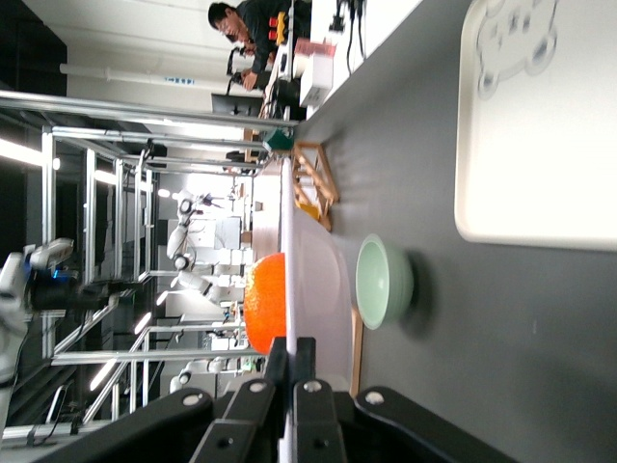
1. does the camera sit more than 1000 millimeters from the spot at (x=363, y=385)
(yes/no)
No
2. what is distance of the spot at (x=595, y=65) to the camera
The distance between the lens and the spot at (x=595, y=65) is 280 millimeters.
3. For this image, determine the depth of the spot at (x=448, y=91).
The photo places the spot at (x=448, y=91) at a depth of 476 millimeters.
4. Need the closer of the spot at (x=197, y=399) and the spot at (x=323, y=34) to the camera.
Between the spot at (x=197, y=399) and the spot at (x=323, y=34), the one closer to the camera is the spot at (x=197, y=399).
